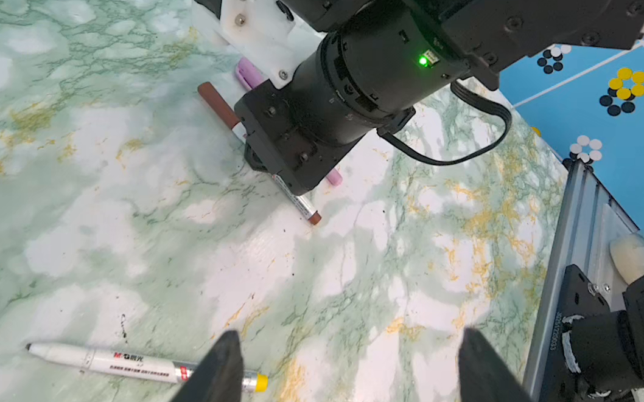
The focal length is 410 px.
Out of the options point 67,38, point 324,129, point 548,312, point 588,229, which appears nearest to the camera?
point 324,129

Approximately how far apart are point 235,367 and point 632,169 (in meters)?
0.712

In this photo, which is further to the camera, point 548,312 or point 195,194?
point 548,312

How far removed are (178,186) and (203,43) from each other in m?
0.129

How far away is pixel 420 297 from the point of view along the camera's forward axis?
1.243ft

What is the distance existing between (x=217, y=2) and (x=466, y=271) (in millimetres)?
328

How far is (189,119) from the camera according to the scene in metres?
0.320

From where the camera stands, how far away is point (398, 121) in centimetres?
22.9

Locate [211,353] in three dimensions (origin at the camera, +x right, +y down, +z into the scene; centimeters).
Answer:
(-2.1, 2.7, 9.0)

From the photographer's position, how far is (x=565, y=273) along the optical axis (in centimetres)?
49.7

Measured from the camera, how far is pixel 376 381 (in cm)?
33.0

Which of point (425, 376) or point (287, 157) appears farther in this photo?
point (425, 376)

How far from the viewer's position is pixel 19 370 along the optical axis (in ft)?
0.769

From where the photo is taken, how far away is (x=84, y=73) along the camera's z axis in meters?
0.292

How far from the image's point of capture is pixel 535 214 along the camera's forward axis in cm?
51.8

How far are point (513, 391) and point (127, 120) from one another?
0.292 m

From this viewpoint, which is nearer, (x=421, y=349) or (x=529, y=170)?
(x=421, y=349)

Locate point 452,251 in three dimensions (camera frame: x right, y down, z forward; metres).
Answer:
(0.133, 0.044, 0.418)

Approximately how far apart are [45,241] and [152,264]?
0.193ft

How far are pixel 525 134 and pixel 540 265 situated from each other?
0.195m

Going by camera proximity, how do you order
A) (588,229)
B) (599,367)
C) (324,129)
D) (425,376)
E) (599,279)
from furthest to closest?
(588,229)
(599,279)
(599,367)
(425,376)
(324,129)

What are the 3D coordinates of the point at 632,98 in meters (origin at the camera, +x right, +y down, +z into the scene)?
(0.451, -0.138, 0.548)

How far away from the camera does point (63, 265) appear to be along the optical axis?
0.254 m
